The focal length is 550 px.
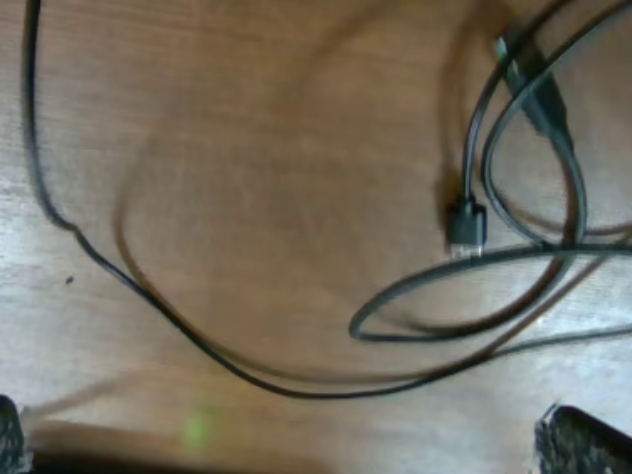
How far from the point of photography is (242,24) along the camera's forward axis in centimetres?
18.4

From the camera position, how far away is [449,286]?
0.237m

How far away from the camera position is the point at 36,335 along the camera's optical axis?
26.0cm

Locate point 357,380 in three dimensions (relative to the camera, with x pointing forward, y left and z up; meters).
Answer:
(0.268, -0.020, -0.070)

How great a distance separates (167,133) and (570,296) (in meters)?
0.181

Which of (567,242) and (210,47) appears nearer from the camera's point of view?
(210,47)

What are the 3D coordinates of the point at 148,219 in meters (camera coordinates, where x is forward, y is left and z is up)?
(0.225, 0.070, 0.007)

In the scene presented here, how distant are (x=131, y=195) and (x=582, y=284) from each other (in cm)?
19.2

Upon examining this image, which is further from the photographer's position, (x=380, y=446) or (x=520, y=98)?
(x=380, y=446)

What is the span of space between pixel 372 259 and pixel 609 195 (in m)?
0.094

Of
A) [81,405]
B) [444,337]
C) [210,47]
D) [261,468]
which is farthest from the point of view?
[261,468]

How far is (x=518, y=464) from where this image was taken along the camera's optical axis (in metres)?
0.296

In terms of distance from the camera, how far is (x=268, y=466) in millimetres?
304

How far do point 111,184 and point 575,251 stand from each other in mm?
189

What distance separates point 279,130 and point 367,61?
0.131 ft

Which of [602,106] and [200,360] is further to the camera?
[200,360]

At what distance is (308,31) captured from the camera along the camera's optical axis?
0.605ft

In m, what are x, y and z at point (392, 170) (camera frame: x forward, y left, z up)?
(0.210, -0.029, 0.025)

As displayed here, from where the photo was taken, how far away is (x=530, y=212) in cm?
21.7

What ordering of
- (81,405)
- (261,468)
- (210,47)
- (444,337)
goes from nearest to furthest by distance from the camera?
(210,47), (444,337), (81,405), (261,468)

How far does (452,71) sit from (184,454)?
243 millimetres

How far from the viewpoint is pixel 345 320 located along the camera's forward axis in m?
0.249

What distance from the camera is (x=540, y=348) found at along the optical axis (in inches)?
9.99
